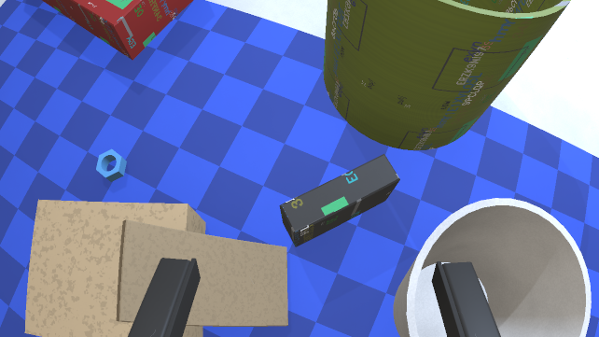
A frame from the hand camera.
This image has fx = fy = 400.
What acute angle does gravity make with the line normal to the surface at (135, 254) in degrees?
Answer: 43°.
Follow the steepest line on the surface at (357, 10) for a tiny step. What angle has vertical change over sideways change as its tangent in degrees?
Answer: 90°.
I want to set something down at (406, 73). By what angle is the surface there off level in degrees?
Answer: 89°.
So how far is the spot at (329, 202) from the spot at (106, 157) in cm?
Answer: 14.0 centimetres.
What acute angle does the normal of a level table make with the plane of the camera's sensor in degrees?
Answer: 69°.
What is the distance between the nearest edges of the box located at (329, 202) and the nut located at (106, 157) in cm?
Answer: 10.1 centimetres.
